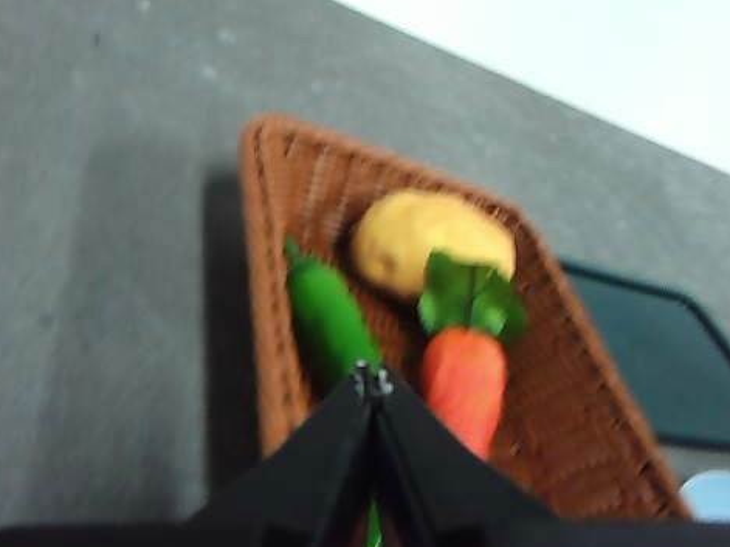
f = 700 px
Input: Which is nearer to us in this shot, the point at (363, 474) or the point at (306, 315)? Reply in plain English.
Output: Of the point at (363, 474) and the point at (306, 315), the shallower in depth is the point at (363, 474).
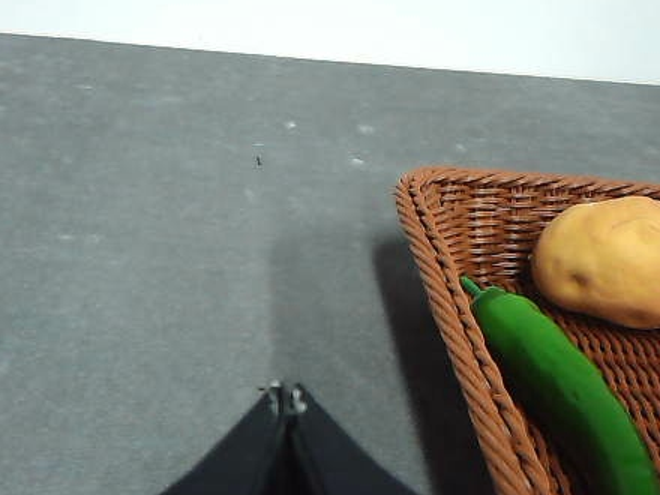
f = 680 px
Input: Which is nearer to us in this shot, the point at (245, 227) or the point at (578, 236)? Reply in plain English.
Output: Of the point at (245, 227) and the point at (578, 236), the shallower in depth is the point at (578, 236).
